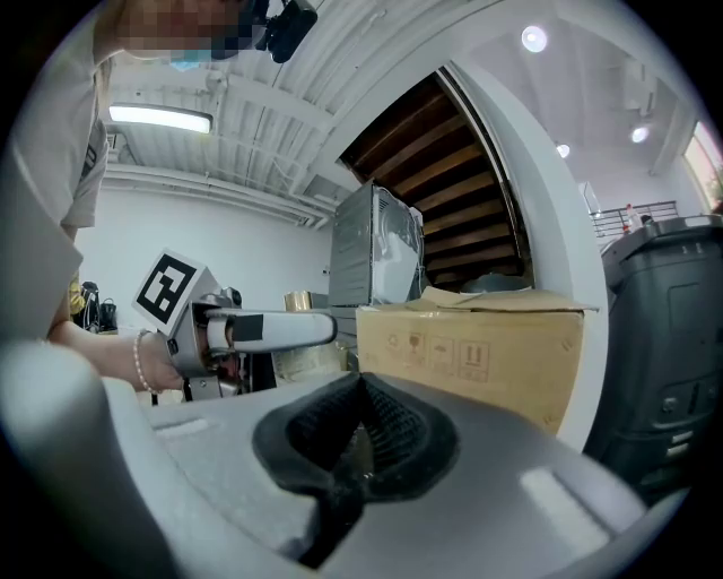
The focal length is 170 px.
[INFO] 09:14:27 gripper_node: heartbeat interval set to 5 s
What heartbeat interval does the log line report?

5 s

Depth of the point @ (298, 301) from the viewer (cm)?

16.4 cm

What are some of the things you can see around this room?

I can see a cardboard box, a dark grey bin, a person holding a gripper device with a black-and-white marker, a wooden slatted structure and ceiling lights.

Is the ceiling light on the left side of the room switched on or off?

The ceiling light on the left is switched on.

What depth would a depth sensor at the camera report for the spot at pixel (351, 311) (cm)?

100.6 cm

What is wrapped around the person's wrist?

A beaded bracelet

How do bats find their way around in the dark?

Many bats use echolocation, making high-pitched calls and listening for the echoes.

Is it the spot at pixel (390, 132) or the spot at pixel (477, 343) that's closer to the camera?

the spot at pixel (477, 343)

